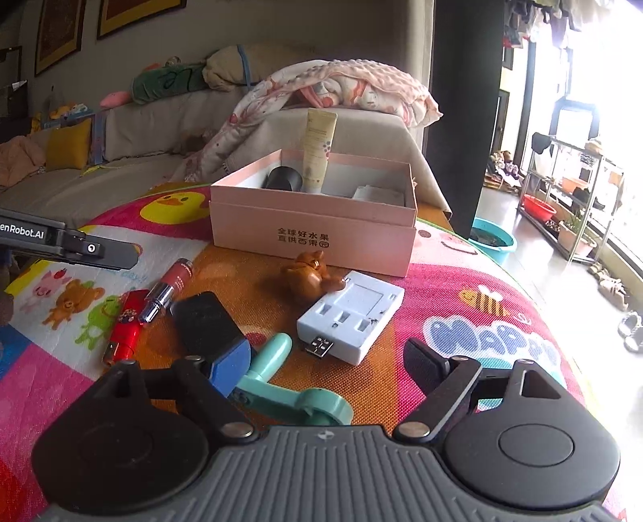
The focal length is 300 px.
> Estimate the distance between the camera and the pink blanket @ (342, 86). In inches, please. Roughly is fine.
18
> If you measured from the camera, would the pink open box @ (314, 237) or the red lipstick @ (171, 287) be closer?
red lipstick
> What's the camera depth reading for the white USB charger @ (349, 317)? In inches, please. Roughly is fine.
8
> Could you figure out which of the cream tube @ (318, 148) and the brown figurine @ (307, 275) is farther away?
cream tube
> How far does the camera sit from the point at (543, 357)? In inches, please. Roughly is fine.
8
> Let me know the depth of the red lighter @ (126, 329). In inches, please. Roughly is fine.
7
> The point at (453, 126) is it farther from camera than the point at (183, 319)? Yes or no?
yes
